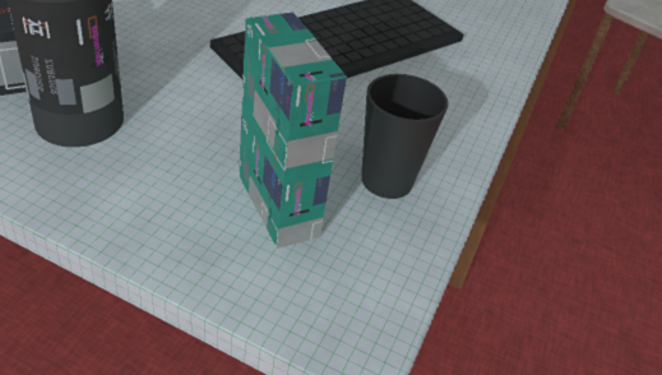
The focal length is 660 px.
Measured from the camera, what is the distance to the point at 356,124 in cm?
70.7

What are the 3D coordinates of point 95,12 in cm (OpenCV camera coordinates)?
(-20.2, -15.0, 54.7)

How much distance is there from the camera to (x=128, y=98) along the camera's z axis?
69.1cm

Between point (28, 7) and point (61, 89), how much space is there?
82 mm

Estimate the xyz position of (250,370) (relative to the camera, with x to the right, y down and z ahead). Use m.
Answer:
(-0.175, 0.397, 1.449)

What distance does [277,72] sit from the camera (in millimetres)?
472

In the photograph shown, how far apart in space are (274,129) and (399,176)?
0.150m

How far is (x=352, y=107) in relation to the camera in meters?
0.728

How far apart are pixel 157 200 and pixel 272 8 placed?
1.276 ft

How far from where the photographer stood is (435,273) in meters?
0.568

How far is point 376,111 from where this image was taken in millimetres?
561

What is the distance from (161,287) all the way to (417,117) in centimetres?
27.8

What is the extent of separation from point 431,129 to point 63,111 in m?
0.336

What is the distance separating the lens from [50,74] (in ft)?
1.859

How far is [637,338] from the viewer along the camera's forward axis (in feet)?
5.426

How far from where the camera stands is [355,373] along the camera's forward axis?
1.603 feet

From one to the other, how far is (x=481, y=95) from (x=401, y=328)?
0.356m

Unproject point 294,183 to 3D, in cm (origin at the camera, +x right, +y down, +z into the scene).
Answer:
(-2.9, -0.4, 51.7)
